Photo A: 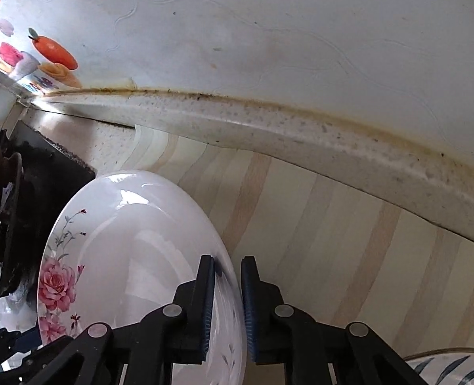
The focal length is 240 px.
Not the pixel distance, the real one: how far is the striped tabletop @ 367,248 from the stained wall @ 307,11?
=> They're about 11.4 cm apart.
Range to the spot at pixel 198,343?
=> Close to 6.3 cm.
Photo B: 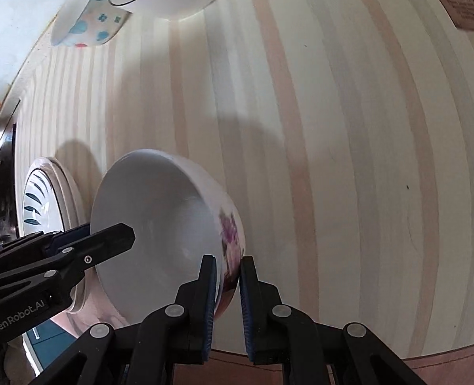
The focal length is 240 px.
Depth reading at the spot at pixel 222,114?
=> 16.6 cm from the camera.
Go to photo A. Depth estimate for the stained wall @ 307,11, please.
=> I'd estimate 5.1 cm.
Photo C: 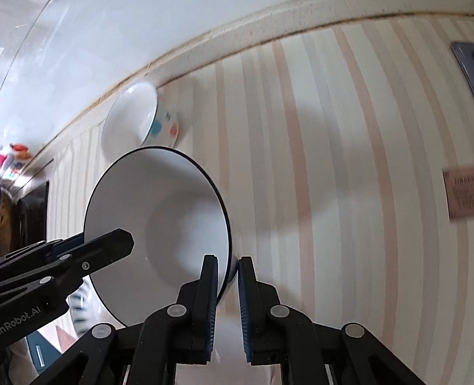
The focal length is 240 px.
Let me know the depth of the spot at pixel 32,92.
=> Roughly 28.7 cm from the viewpoint.
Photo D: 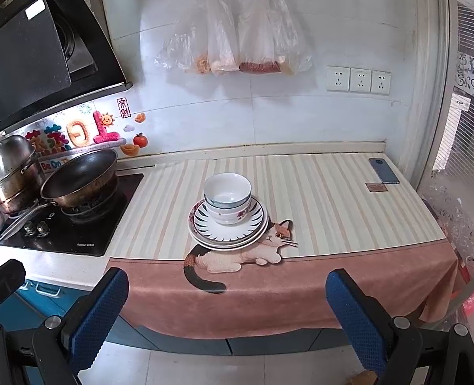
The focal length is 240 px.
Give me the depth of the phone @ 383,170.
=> About 78.5 cm from the camera.
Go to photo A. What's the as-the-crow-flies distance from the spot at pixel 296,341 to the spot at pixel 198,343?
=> About 2.9 cm.
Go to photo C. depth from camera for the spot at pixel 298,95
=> It's roughly 24.8 cm from the lens.
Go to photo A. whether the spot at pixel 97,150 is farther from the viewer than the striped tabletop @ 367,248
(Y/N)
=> Y
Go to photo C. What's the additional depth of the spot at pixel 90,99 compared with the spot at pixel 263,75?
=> The gap is 9.3 cm.
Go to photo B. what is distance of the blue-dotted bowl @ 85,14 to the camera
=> 15.9 cm from the camera.
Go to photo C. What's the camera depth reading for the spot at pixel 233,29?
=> Maybe 25.6 cm.
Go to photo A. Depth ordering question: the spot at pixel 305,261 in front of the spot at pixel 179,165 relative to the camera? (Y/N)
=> Y
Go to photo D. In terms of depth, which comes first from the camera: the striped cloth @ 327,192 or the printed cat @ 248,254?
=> The printed cat is closest.
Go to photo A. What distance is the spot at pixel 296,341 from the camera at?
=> The camera is 6.1 cm from the spot at pixel 296,341.
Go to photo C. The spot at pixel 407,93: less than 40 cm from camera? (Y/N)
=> Y
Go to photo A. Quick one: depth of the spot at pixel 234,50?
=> It's roughly 8.2 cm from the lens.
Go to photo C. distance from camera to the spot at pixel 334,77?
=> The depth is 23.1 cm.
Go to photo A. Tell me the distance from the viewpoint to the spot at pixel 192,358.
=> 6.1 cm from the camera.
